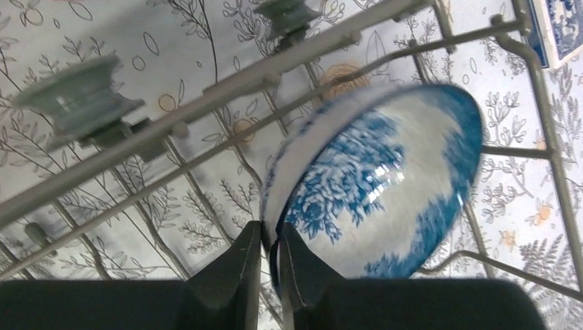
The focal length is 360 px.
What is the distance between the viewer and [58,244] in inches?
6.42

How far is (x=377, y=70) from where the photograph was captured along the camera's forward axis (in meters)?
0.22

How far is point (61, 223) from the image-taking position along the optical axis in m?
0.16

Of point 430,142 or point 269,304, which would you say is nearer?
point 430,142

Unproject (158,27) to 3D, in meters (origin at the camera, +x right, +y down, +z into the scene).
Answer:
(-0.065, -0.066, 0.171)

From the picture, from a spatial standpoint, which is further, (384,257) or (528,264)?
(528,264)

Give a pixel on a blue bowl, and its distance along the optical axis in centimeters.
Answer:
(387, 185), 17.8 centimeters

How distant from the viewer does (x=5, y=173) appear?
0.15 m

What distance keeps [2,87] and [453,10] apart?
260 mm

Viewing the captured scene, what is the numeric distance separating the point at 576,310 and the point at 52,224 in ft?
1.46

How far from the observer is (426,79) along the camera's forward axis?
239mm

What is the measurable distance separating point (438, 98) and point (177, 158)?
4.93 inches

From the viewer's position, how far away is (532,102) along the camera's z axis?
283mm

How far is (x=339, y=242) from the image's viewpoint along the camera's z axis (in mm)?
172

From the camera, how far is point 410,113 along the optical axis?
158 mm

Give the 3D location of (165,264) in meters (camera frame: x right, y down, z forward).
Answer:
(-0.068, 0.053, 0.184)

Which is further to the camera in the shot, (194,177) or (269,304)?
(269,304)

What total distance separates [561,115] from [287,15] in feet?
0.82
